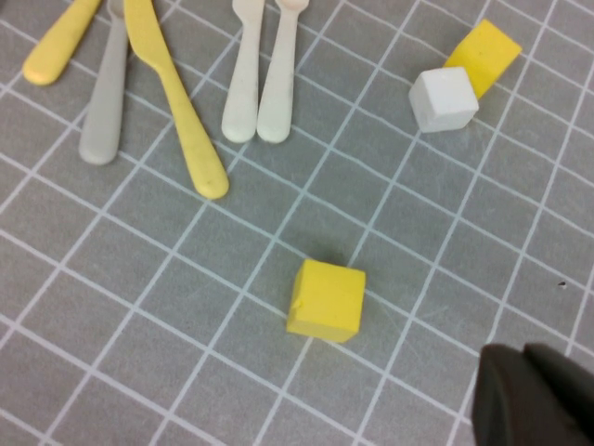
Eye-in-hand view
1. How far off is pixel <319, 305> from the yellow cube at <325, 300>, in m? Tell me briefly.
A straight line from the yellow cube at <325, 300> to pixel <319, 305> would be 0.004 meters long.
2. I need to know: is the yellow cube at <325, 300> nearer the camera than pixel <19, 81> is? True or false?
True
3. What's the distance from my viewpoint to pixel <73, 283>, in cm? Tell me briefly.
From the lens, pixel <73, 283> is about 32.5 centimeters away.
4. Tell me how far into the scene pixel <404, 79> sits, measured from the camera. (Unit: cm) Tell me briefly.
From the viewpoint of this photo, pixel <404, 79> is 41.8 centimeters away.
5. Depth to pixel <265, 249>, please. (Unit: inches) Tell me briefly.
The depth of pixel <265, 249> is 13.9 inches.
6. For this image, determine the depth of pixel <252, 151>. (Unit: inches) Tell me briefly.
From the viewpoint of this photo, pixel <252, 151> is 14.8 inches away.
